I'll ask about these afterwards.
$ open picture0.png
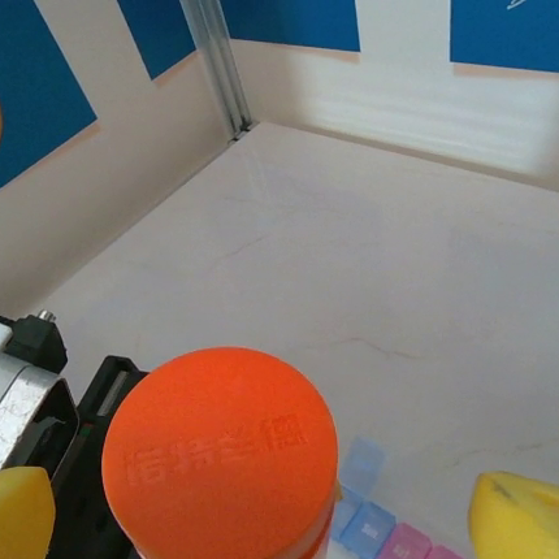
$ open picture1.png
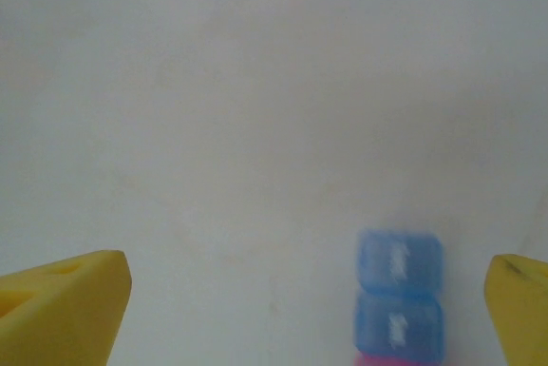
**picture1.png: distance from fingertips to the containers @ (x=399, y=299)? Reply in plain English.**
About 10.4 centimeters straight-line.

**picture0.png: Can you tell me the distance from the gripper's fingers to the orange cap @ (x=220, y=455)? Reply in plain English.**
roughly 1.3 centimeters

